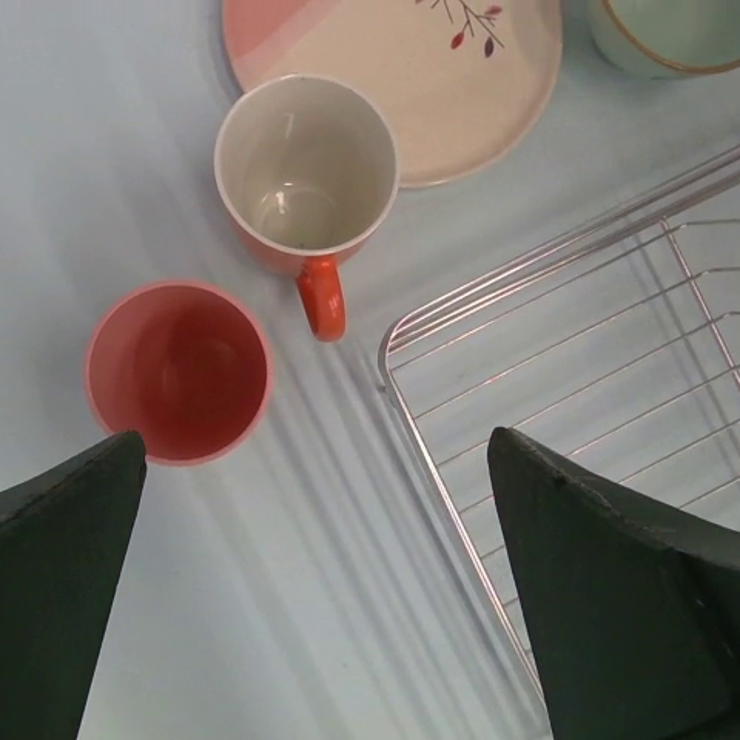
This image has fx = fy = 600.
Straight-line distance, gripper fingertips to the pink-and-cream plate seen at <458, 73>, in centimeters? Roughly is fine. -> Looks like 32 centimeters.
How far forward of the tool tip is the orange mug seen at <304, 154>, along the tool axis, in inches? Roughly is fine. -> About 9 inches along the axis.
